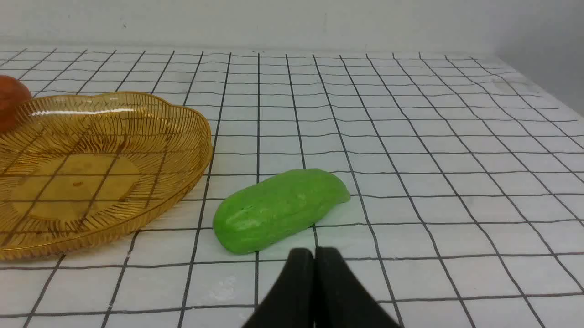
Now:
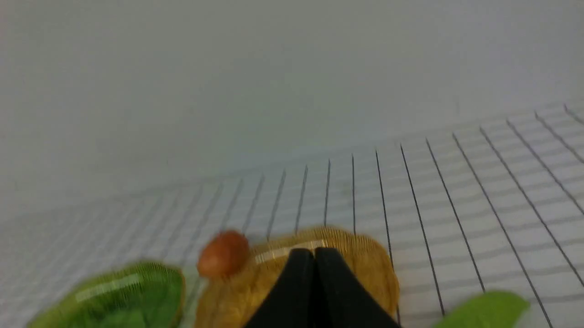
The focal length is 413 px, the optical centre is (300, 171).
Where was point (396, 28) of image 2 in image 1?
out of view
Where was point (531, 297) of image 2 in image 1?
[353, 193]
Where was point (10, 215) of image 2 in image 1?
out of view
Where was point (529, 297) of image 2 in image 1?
[351, 192]
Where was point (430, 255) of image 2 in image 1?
[259, 145]
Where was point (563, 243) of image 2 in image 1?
[392, 153]
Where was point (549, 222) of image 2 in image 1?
[384, 136]
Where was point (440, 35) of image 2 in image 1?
out of view
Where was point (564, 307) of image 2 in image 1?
[381, 202]
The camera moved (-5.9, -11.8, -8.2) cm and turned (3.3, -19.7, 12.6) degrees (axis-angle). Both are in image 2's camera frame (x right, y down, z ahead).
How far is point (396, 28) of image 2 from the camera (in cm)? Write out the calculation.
In image 1: out of view, so can't triangulate
Estimated depth ≈ 66.6 cm
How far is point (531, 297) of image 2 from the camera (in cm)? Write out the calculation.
In image 1: (353, 193)
Lens distortion: small
With the camera's turn undone = (353, 193) rotated by (-3.3, 19.7, -12.6) degrees = (517, 190)
Parallax in y = 190 − 297 = -107 px
Pixels from centre = 190 − 171 = 19 px
Depth = (focal length × move down − pixels from centre × move ahead) / parallax = (413 × (-11.8) − 19 × (-8.2)) / (-107) = (-4873.4 − (-155.8)) / (-107) = -4717.6 / (-107) = 44.1 cm
